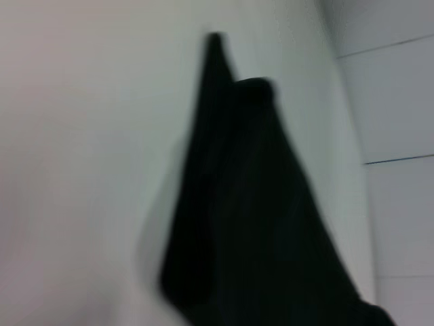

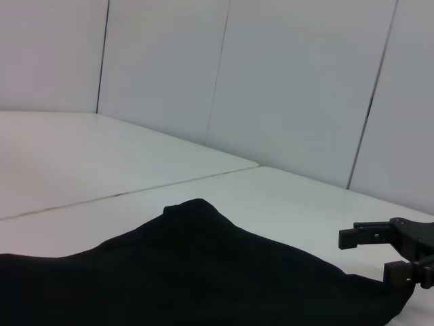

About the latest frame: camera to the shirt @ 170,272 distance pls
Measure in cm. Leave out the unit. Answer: 37.1
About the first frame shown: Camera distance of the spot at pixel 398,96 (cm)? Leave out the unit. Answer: 105.6
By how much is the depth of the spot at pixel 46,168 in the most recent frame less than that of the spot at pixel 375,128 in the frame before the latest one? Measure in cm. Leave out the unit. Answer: 52.2
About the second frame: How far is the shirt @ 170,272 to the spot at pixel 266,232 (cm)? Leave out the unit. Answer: 19.4
